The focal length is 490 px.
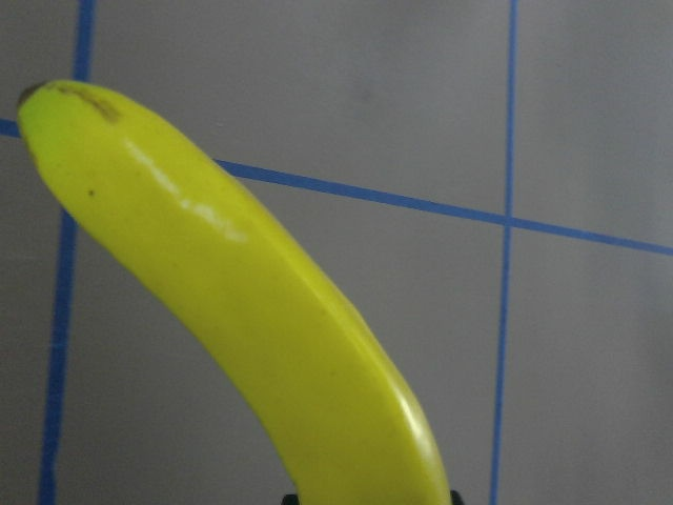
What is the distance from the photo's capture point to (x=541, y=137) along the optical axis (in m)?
0.58

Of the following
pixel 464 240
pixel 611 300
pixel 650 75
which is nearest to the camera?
pixel 464 240

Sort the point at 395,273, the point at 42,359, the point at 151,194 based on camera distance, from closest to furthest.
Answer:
the point at 151,194, the point at 42,359, the point at 395,273

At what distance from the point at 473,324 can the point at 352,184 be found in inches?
8.20

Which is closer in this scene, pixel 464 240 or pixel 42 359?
pixel 42 359

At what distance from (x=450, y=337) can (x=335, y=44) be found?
31.0cm

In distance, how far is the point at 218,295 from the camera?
0.12 metres

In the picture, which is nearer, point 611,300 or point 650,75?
point 611,300

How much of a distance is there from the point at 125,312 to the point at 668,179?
2.531 ft

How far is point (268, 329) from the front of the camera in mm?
115

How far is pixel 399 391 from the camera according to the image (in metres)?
0.12

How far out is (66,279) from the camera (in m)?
0.34

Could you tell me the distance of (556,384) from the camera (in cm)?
59.8

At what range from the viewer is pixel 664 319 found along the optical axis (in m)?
0.72

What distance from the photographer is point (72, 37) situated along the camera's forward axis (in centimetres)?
33.7

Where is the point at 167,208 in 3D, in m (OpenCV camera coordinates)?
(-0.040, -0.011, 0.115)

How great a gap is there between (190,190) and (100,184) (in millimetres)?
22

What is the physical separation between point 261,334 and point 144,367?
283mm

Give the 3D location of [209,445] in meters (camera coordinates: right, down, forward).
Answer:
(-0.100, 0.151, 0.385)

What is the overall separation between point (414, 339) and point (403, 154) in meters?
0.18

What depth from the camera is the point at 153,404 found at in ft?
1.19

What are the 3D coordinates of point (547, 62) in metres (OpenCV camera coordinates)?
(0.256, -0.233, 0.593)

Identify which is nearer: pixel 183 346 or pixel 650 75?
pixel 183 346
